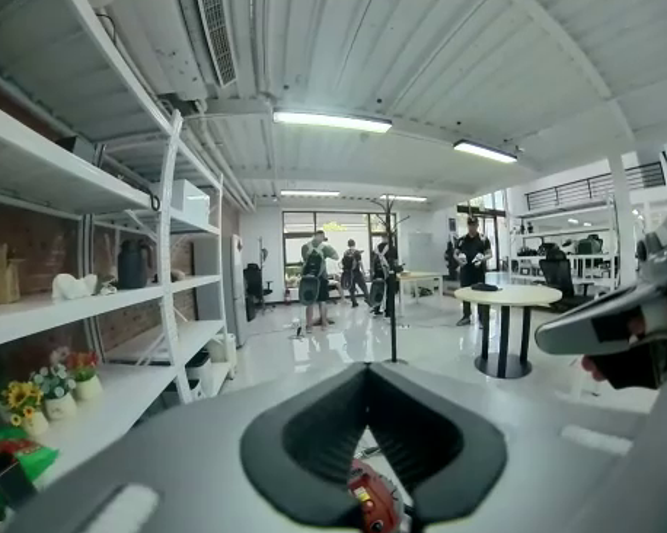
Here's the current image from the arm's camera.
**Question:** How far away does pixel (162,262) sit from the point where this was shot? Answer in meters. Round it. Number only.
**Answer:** 0.97

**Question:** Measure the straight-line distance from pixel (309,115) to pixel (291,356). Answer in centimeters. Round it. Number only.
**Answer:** 252

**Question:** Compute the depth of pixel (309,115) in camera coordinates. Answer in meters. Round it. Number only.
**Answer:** 1.78

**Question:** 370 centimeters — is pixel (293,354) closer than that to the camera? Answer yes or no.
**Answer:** yes

